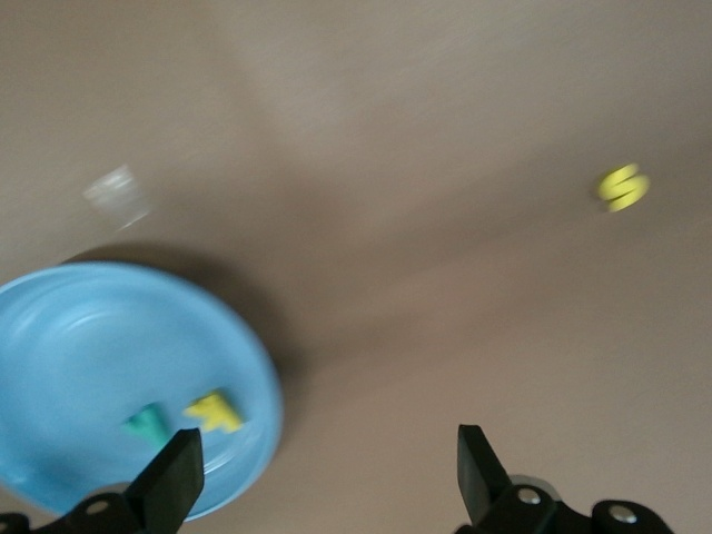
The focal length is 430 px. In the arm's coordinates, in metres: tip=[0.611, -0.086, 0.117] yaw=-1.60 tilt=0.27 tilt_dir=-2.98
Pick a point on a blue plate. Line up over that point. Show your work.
Blue plate: at (105, 342)
Spot straight below the gripper: (333, 302)
Gap right in the image ≈ -0.147 m
Gap up in the image ≈ -0.019 m
Image right, in the arm's axes = (cos(yaw), sin(yaw)) = (cos(-1.60), sin(-1.60)) = (-0.029, -1.000)
Image up, in the arm's axes = (-sin(yaw), cos(yaw)) = (1.000, -0.029)
Move = gap right × image right + gap up × image up = -0.147 × (-0.029, -1.000) + (-0.019) × (1.000, -0.029) = (-0.015, 0.148) m
New position = tip + move = (0.611, -0.086) + (-0.015, 0.148) = (0.596, 0.062) m
Distance to move = √((-0.015)² + 0.148²) = 0.149 m
Lined up before moving (within 0.02 m)? 0.149 ≥ 0.02, so no
